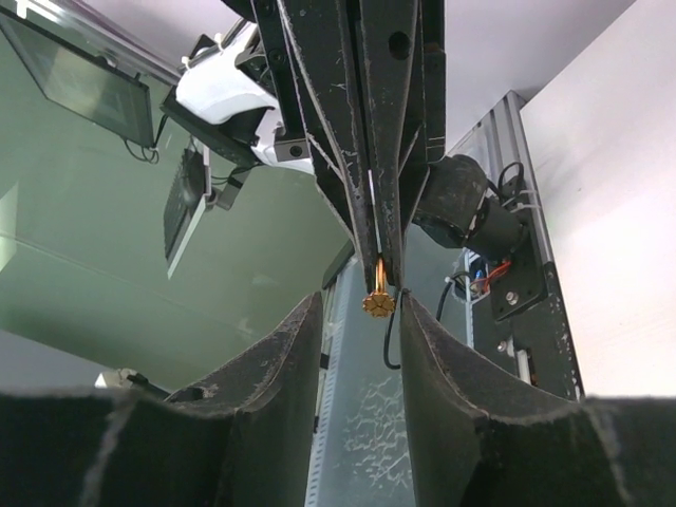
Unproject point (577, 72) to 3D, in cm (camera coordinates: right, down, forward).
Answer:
(31.7, -24.0, 58.0)

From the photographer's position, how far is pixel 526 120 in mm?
637

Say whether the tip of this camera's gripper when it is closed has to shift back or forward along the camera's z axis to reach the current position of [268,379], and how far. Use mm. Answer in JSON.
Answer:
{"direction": "back", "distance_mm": 67}

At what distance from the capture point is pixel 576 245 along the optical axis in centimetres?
44.9

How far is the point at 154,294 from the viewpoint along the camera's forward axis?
1.604 metres

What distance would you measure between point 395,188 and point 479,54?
0.633 meters

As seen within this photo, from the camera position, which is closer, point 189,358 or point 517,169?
point 517,169

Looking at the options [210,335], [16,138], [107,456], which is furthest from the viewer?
[210,335]

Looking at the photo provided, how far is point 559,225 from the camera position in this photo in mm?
485

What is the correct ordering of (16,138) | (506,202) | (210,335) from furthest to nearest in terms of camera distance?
(210,335), (16,138), (506,202)

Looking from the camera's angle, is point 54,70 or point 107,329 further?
point 107,329

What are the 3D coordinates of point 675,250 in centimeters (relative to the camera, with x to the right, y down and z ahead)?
(27.4, -0.2, 35.0)

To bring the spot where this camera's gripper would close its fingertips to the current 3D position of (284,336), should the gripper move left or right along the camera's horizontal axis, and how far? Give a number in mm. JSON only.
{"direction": "left", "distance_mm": 20}

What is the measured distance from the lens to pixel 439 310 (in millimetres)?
608

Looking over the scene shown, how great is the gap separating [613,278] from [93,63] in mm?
711

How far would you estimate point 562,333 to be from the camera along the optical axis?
414mm

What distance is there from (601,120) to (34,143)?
4.503 feet

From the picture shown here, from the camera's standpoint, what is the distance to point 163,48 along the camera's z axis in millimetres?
751

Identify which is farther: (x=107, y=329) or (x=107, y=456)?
(x=107, y=329)

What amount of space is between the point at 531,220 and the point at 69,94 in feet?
2.524

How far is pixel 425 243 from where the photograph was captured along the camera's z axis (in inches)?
28.98

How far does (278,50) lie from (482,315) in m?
0.432

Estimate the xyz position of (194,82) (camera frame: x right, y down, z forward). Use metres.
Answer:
(-0.134, -0.161, 0.436)

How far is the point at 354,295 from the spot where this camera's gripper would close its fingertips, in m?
0.758

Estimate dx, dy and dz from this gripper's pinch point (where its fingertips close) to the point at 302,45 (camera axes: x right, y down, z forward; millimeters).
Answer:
(-19, -86, 2)

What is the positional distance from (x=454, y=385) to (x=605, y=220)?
1.414 ft

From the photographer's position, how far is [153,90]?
2.502ft
